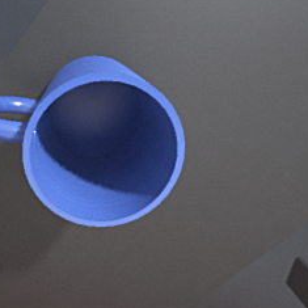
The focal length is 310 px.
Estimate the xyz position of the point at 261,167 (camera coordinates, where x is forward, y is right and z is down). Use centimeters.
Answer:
(27.0, 7.9, 1.3)

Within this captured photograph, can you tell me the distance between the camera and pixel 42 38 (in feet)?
0.66

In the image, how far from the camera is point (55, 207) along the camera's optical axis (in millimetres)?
140

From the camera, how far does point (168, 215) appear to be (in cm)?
26.8

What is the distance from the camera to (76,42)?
8.18 inches

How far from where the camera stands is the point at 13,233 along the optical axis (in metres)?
0.24

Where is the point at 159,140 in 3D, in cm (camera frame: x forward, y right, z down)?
(17.5, 0.1, -0.6)

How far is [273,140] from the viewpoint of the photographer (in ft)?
0.87

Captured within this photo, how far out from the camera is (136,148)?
209mm

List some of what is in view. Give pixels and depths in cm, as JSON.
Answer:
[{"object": "mug", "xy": [92, 142], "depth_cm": 22.7}]

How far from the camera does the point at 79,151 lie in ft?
0.75
